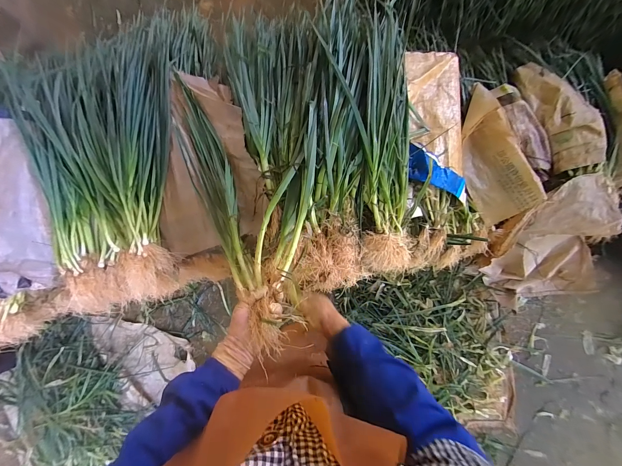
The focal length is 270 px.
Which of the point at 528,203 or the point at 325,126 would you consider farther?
the point at 528,203

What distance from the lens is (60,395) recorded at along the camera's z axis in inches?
50.03

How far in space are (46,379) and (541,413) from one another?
7.980 ft

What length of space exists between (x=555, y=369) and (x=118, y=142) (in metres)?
2.114

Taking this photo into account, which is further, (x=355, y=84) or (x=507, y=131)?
(x=507, y=131)

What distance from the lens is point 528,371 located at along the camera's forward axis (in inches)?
53.26

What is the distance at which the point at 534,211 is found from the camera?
0.900 m

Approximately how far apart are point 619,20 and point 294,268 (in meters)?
1.569

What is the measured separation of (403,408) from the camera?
1.276 ft

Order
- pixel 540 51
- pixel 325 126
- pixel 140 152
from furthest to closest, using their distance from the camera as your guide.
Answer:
pixel 540 51
pixel 140 152
pixel 325 126

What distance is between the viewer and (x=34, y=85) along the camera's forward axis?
79.2 centimetres

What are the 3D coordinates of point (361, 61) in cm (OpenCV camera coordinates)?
(14.1, -47.8, 74.6)

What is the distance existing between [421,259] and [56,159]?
3.771 ft

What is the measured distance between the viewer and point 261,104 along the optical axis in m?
0.727

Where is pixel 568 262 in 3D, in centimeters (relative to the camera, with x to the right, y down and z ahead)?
(126.4, 14.4, 131.1)

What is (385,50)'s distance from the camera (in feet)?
2.344

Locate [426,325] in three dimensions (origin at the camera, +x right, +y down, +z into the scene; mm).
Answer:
(526, 424, 1221)

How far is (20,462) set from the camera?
1354 mm

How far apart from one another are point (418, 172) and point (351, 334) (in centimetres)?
48.5

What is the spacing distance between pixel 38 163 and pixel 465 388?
1.871 m

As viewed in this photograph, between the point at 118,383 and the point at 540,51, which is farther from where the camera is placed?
the point at 118,383

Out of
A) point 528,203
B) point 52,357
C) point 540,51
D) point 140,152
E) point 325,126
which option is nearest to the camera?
point 325,126

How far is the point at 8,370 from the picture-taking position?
1338mm
